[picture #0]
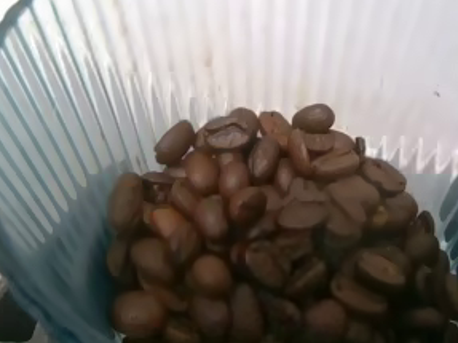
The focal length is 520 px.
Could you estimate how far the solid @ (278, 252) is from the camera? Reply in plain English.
4.2 inches.

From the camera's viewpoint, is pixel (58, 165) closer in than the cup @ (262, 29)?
Yes

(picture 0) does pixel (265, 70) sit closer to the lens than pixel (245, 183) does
No

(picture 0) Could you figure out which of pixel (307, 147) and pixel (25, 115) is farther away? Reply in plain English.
The more distant is pixel (307, 147).

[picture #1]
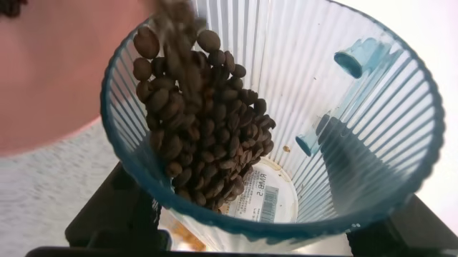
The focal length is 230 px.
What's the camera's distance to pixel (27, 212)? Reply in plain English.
Close to 8.2 inches.

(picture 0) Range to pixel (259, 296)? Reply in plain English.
It's about 4.1 inches away.

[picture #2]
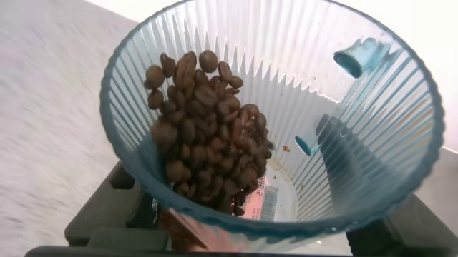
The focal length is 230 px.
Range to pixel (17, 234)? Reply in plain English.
Looks like 8.1 inches.

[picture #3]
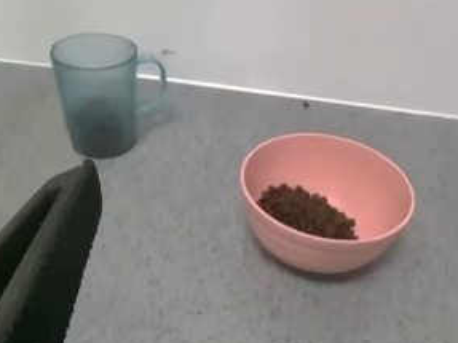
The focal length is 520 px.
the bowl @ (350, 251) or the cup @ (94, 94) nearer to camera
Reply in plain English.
The bowl is in front.

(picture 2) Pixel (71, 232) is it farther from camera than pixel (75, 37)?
No

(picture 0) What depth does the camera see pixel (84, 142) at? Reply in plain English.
Roughly 4.4 inches from the viewpoint.

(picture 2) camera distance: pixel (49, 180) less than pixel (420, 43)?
Yes

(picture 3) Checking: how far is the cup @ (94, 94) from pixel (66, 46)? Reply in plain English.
About 3.0 inches apart.

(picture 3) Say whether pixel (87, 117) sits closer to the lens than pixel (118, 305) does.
No

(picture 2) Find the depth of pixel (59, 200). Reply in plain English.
Maybe 9.0 inches.

